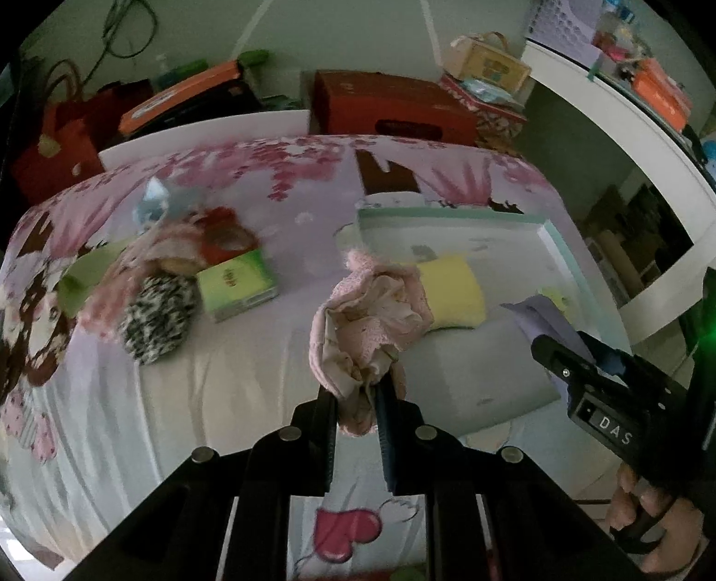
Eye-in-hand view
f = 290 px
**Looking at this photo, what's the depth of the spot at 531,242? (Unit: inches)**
About 13.6in

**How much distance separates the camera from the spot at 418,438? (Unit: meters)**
About 0.069m

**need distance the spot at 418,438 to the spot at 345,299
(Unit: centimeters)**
About 5.8cm

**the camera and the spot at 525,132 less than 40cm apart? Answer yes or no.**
No

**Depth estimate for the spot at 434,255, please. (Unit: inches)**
About 11.9in

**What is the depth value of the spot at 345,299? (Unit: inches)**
About 4.2in

